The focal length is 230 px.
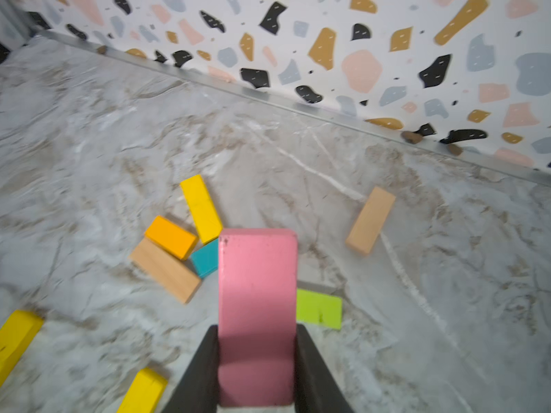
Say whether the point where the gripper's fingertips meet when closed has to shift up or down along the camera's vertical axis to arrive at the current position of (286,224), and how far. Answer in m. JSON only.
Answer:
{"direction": "up", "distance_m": 0.028}

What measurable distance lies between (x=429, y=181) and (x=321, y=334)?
9.93 inches

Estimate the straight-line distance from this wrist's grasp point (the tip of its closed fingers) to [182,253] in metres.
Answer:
0.205

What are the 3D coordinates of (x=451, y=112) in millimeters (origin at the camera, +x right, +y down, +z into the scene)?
(256, -129, 360)

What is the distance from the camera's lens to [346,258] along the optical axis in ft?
0.974

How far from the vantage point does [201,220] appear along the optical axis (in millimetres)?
289

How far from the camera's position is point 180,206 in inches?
12.18

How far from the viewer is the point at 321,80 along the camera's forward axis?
384 millimetres

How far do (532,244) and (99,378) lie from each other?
530 mm

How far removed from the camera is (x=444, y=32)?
0.950 feet

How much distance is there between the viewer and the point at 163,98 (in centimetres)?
38.7

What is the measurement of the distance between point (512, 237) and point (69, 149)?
2.081ft

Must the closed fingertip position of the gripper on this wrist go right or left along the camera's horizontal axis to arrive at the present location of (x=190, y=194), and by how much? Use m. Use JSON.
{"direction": "left", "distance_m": 0.107}

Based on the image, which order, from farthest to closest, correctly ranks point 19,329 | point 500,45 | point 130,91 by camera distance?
point 130,91 > point 500,45 > point 19,329

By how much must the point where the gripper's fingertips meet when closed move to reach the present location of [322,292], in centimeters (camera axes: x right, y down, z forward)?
(6.1, 4.4, 18.3)

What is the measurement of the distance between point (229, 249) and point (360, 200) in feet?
0.935

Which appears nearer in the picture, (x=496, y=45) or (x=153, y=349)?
(x=153, y=349)

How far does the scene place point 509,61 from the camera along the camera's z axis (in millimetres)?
294

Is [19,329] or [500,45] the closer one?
[19,329]

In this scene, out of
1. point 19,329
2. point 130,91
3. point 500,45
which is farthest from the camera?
point 130,91

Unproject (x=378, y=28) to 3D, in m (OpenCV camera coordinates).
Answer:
(0.129, -0.211, 0.305)

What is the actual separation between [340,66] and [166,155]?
0.291 m

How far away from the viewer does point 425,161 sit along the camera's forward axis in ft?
1.196

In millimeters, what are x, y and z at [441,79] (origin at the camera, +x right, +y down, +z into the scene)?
(222, -160, 331)

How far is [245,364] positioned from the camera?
82mm

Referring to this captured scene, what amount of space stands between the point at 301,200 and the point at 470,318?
0.740 ft

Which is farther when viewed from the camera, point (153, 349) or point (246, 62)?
point (246, 62)
